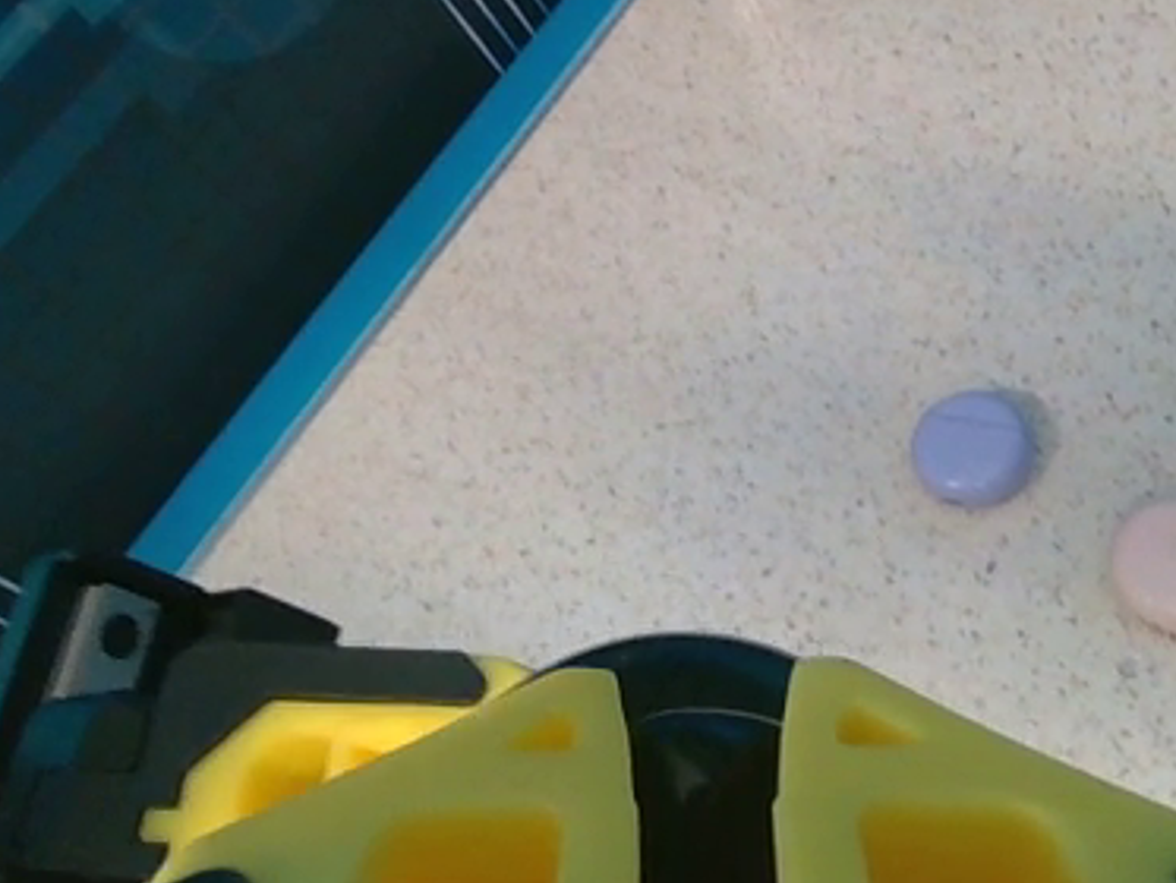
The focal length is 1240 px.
With sorted(objs, key=lambda o: -o.x), would the closed lavender case at 969,443 appear after or before a detection at the image's centre column?
Answer:
before
After mirroring the image left-to-right, is the closed lavender case at 969,443 on the left or right side?
Answer:
left
